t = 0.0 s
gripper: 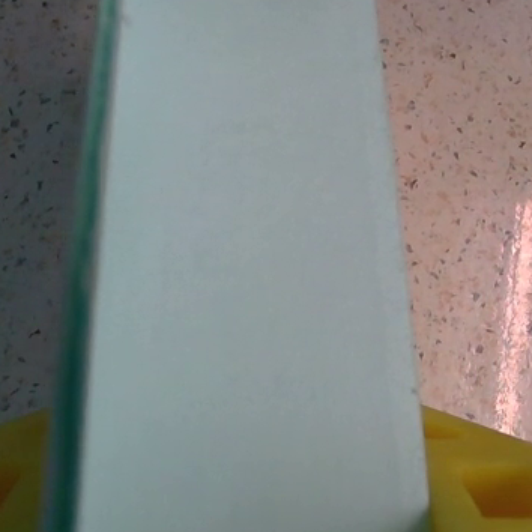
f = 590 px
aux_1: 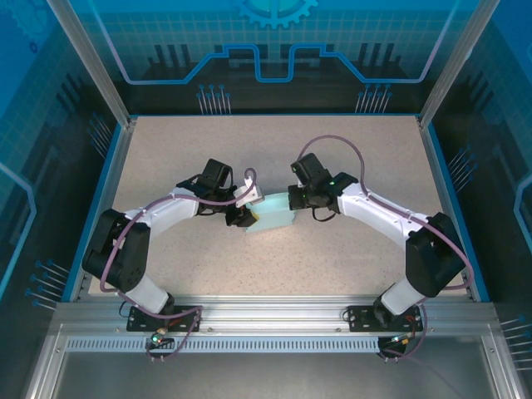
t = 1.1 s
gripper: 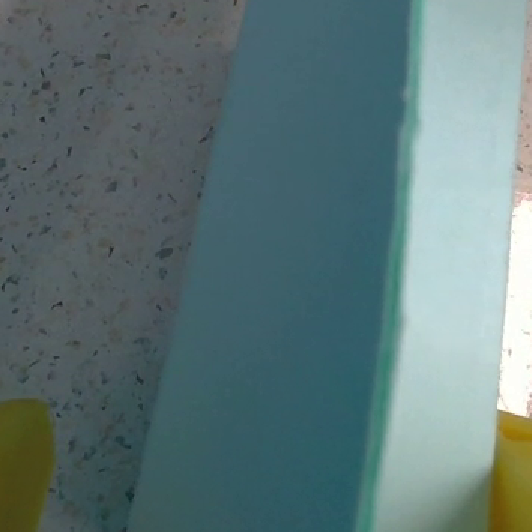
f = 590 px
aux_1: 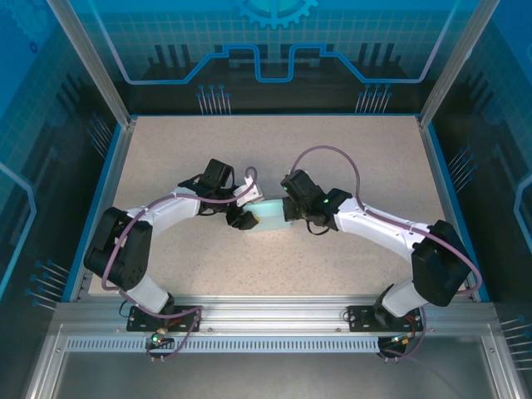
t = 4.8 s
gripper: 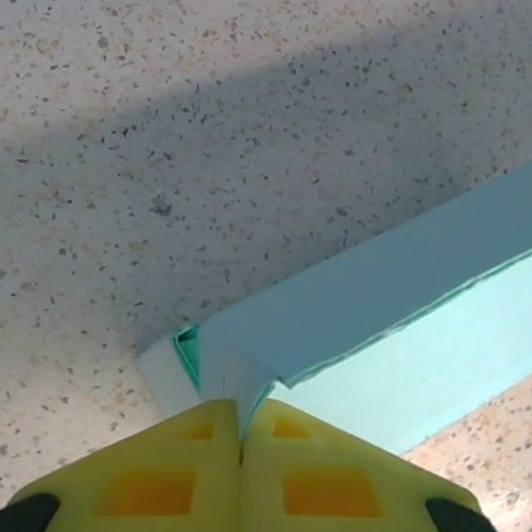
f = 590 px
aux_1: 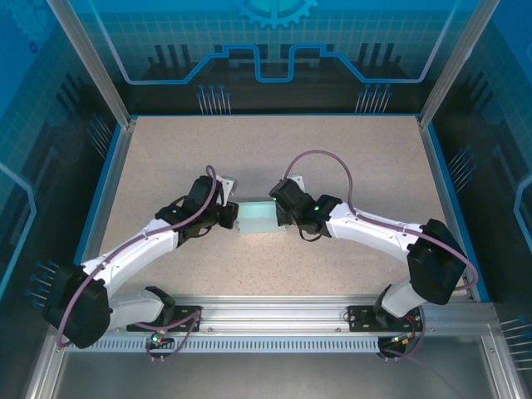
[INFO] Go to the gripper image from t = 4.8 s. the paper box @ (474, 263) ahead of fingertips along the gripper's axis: 31 mm
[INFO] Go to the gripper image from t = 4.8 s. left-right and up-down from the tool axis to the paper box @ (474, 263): 45 mm right / 13 mm up
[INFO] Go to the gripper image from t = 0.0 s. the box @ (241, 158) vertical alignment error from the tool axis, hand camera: 47 mm up
